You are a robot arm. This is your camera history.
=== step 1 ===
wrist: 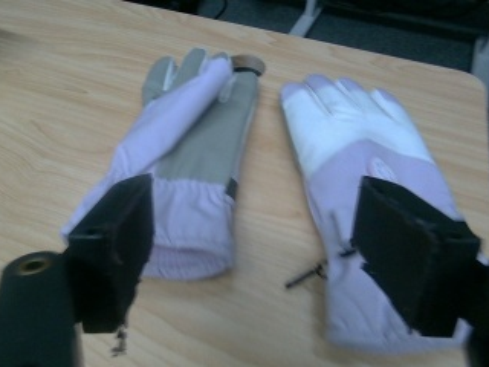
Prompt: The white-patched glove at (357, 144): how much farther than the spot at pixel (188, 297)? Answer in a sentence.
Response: With the spot at pixel (188, 297) set to zero depth, the white-patched glove at (357, 144) sits at 3.4 cm.

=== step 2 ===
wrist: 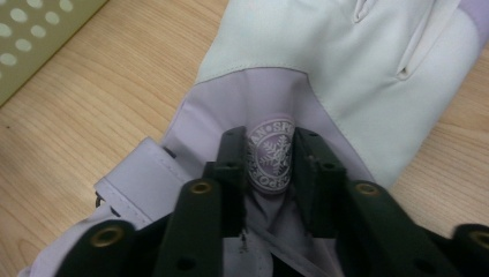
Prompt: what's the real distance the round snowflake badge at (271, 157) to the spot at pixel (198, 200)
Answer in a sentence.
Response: The straight-line distance between the round snowflake badge at (271, 157) and the spot at pixel (198, 200) is 3.7 cm.

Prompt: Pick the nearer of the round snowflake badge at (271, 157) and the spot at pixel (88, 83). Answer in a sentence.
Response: From the camera's viewpoint, the closer of the round snowflake badge at (271, 157) and the spot at pixel (88, 83) is the round snowflake badge at (271, 157).

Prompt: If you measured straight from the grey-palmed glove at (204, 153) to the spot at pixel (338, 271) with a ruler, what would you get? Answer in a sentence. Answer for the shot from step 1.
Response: From the grey-palmed glove at (204, 153) to the spot at pixel (338, 271) it is 13.2 cm.

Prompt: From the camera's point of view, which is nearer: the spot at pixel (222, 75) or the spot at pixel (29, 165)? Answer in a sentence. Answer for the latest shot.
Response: Out of the spot at pixel (222, 75) and the spot at pixel (29, 165), closest to the camera is the spot at pixel (222, 75).

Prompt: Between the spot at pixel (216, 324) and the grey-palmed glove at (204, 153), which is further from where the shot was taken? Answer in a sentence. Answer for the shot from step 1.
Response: When the grey-palmed glove at (204, 153) and the spot at pixel (216, 324) are compared by camera distance, the farther is the grey-palmed glove at (204, 153).

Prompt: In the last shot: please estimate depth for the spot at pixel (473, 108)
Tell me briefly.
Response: The depth of the spot at pixel (473, 108) is 15.4 cm.

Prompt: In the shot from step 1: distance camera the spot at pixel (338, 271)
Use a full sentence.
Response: The distance between the camera and the spot at pixel (338, 271) comes out to 21.2 cm.

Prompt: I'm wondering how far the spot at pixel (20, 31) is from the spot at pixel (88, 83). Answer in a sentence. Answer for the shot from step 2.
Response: As the crow flies, the spot at pixel (88, 83) to the spot at pixel (20, 31) is 5.5 cm.

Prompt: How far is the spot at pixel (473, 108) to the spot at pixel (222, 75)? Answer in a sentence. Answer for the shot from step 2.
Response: Measured in 3D, the distance from the spot at pixel (473, 108) to the spot at pixel (222, 75) is 15.8 cm.

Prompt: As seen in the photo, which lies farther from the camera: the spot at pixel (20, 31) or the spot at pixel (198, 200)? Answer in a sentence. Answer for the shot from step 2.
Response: Comparing the spot at pixel (198, 200) and the spot at pixel (20, 31), the more distant object is the spot at pixel (20, 31).

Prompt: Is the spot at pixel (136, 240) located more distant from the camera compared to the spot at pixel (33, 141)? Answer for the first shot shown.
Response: No.

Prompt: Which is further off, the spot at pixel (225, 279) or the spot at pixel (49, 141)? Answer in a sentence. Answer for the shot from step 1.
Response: Looking at the spot at pixel (225, 279) and the spot at pixel (49, 141), the one further back is the spot at pixel (49, 141).

